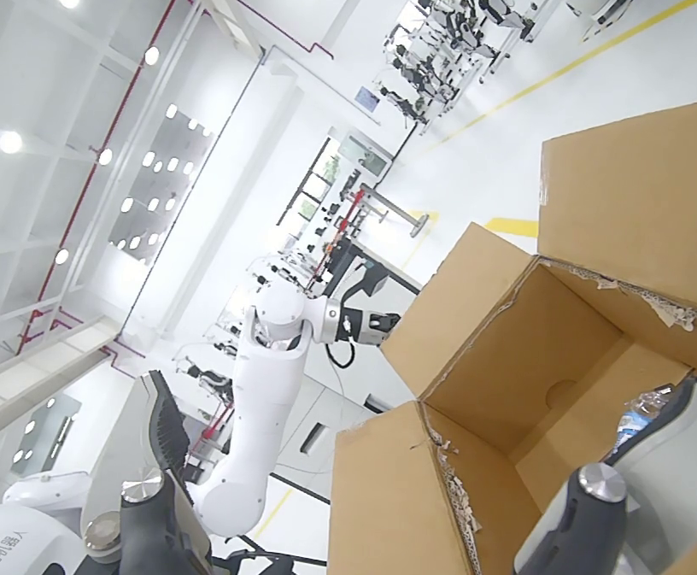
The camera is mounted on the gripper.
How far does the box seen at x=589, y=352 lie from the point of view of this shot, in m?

Approx. 0.50 m.

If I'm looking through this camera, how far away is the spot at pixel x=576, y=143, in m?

Approx. 0.36 m.

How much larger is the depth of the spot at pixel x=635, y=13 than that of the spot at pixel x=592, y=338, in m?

Approx. 2.07 m.

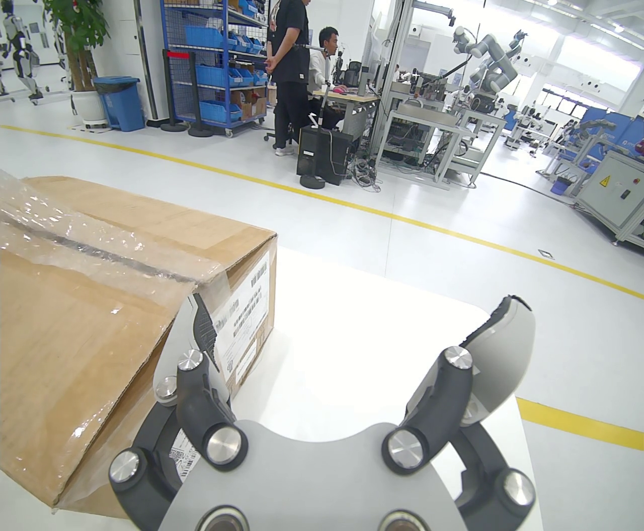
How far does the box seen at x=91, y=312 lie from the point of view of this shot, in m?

Approx. 0.15 m.

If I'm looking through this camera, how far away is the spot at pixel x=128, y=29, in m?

Approx. 2.36 m.

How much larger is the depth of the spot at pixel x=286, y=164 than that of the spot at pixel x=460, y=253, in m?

Approx. 0.80 m.

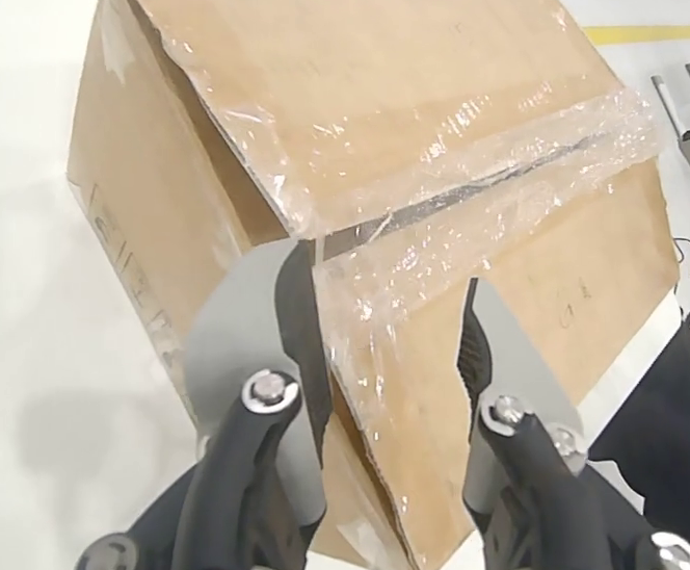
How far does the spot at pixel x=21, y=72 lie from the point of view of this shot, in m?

Approx. 0.30 m.

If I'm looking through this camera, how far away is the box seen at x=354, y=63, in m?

Approx. 0.20 m.

